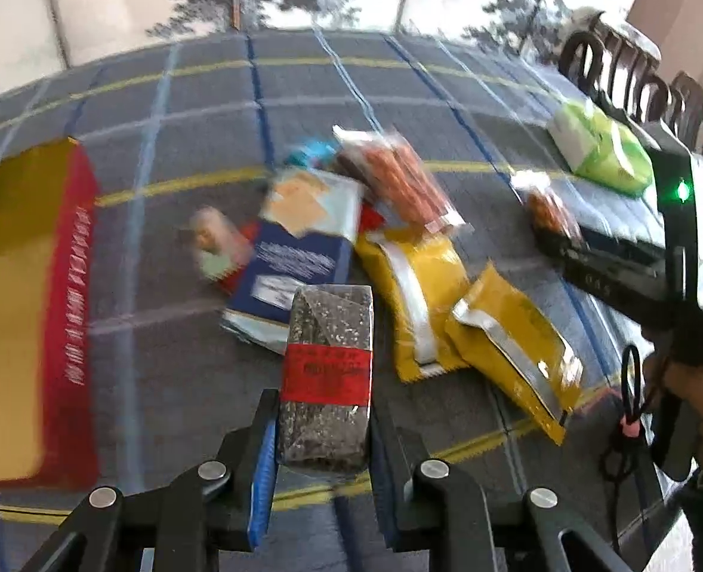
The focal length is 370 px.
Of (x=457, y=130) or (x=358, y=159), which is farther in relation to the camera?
(x=457, y=130)

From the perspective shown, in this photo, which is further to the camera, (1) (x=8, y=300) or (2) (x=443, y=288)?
(2) (x=443, y=288)

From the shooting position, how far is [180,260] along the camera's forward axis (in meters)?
0.21

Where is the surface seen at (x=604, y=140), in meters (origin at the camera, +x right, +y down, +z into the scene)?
(0.290, -0.168, 0.323)

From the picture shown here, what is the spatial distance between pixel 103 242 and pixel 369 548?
245mm

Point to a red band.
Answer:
[326, 372]

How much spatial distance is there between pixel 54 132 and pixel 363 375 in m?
0.40

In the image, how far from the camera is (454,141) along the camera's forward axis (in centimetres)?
33.1

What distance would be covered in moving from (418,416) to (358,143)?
0.569 feet

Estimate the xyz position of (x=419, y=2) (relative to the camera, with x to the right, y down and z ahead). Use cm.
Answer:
(22.6, -86.6, 86.7)

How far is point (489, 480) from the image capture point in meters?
0.17

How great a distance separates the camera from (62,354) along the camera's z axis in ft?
0.44

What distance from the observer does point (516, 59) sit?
0.57 meters

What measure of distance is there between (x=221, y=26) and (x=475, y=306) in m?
0.95

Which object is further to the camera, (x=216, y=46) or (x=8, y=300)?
(x=216, y=46)

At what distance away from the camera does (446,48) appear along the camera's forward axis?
1.647 feet

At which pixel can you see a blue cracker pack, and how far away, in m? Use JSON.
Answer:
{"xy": [293, 259], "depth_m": 0.191}

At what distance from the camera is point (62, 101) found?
0.30 meters

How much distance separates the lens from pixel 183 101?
30.9cm
